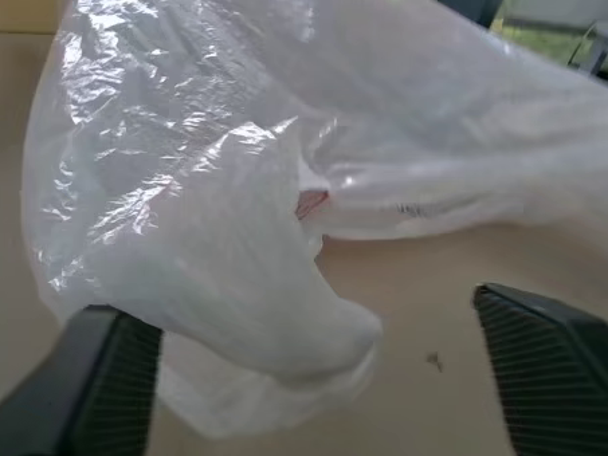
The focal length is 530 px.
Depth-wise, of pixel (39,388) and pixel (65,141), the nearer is pixel (39,388).
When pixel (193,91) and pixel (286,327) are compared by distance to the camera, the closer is pixel (286,327).
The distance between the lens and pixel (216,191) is 10 cm.
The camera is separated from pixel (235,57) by 17 cm.
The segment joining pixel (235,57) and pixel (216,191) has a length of 9 cm.
